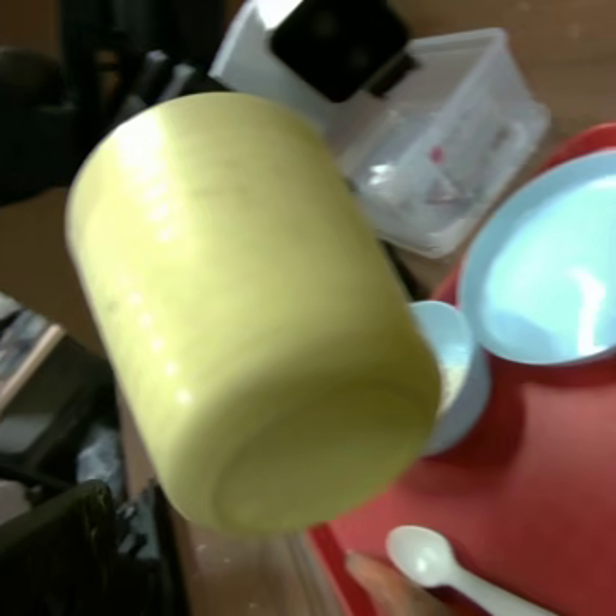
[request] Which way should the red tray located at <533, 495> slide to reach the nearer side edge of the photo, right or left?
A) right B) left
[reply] A
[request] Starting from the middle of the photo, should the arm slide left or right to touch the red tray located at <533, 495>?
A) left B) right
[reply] B
